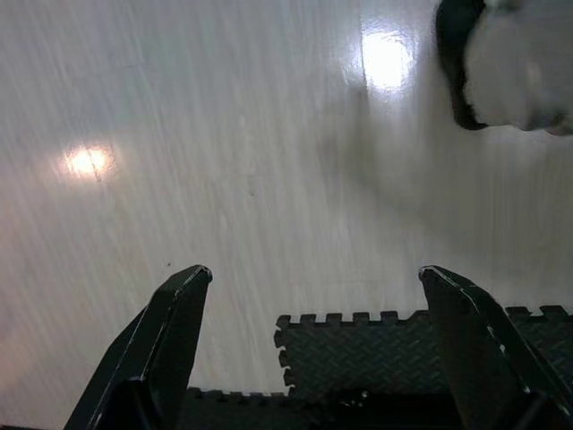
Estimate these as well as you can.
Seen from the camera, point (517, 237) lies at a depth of 594 mm.
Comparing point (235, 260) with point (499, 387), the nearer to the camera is point (499, 387).
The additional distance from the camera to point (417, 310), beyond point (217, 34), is 110 mm.
